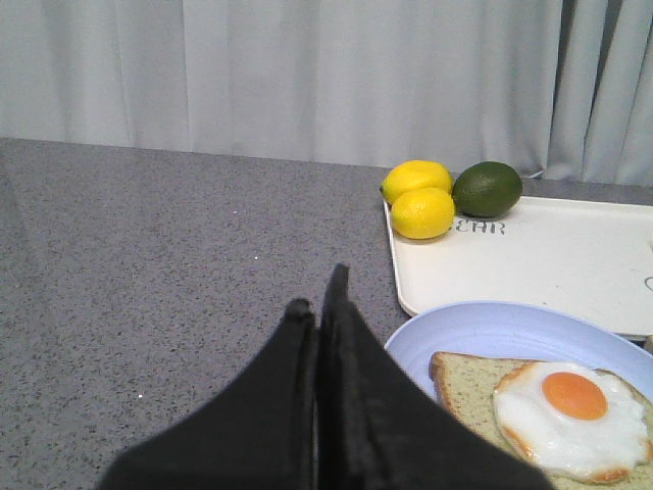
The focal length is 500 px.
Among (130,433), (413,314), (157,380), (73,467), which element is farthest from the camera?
(413,314)

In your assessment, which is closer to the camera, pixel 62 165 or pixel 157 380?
pixel 157 380

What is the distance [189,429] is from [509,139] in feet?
2.430

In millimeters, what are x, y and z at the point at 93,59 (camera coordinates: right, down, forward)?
(-321, -223, 693)

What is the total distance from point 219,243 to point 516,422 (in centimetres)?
33.4

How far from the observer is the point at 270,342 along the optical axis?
97mm

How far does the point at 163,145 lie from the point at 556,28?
56.2 cm

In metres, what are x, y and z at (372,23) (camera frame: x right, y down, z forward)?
(0.060, -0.260, 0.658)

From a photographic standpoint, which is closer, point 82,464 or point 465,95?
point 82,464

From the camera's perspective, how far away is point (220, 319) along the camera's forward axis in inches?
16.58

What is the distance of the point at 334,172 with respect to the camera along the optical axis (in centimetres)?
72.3

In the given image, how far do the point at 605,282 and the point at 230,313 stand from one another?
36.9cm

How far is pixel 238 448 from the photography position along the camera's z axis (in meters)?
0.060

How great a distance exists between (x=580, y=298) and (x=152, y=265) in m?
0.409

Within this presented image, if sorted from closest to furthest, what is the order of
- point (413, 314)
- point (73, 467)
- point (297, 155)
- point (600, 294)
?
point (73, 467) < point (413, 314) < point (600, 294) < point (297, 155)

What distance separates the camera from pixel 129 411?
333mm

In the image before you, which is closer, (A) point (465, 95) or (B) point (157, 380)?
(B) point (157, 380)

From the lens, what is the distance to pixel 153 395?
0.347 m

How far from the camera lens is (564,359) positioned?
0.398 meters

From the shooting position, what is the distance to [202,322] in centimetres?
41.7

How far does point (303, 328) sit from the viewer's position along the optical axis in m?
0.103

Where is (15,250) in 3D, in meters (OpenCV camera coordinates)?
(-0.304, 0.028, 0.493)

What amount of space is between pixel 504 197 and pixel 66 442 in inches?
19.10
